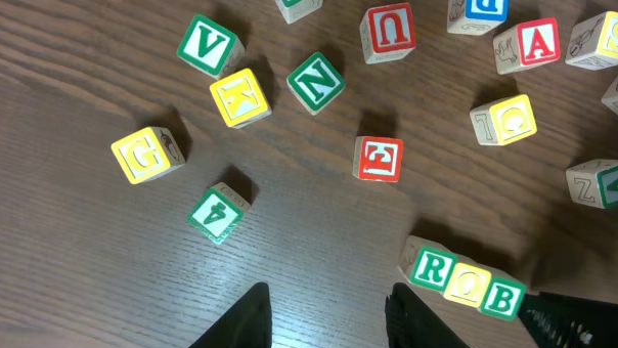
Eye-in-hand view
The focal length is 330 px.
Measured along the approach axis, the fingertips are short of the green block at pixel (316, 82) by 159 mm.
In the wrist camera view, aligning the jaws with the green block at pixel (316, 82) takes a move of 7 mm left and 36 mm up.
In this image, the yellow block at pixel (469, 285) sits on the gripper's right.
